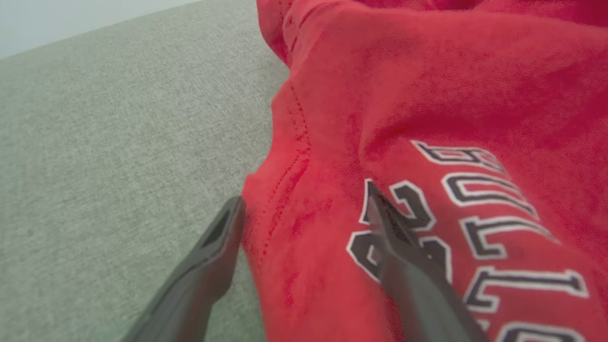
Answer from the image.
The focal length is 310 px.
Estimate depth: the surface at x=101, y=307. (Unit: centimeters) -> 9.6 cm
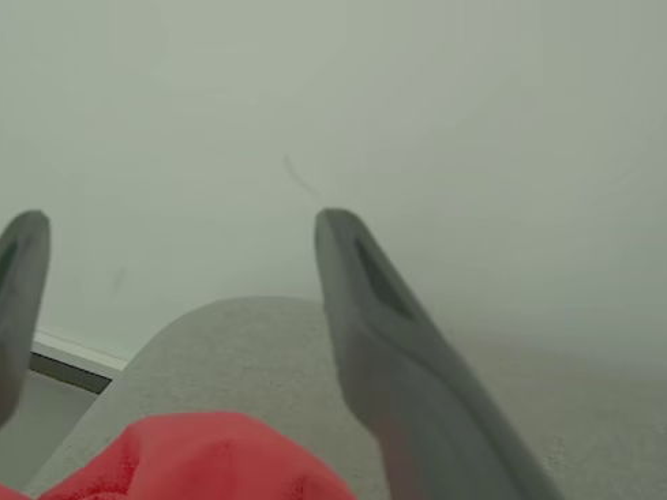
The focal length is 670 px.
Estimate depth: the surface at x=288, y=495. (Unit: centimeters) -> 19.5 cm
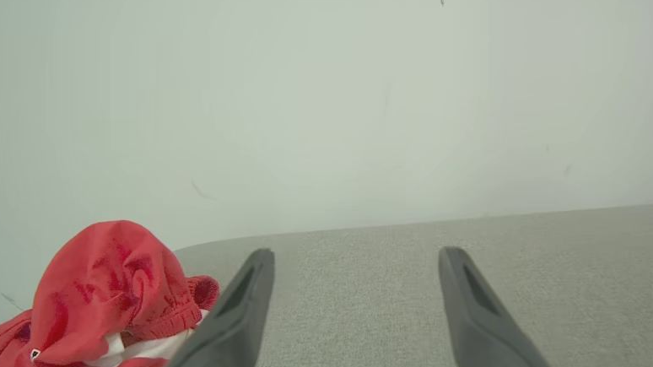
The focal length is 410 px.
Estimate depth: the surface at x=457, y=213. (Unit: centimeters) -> 66.3 cm
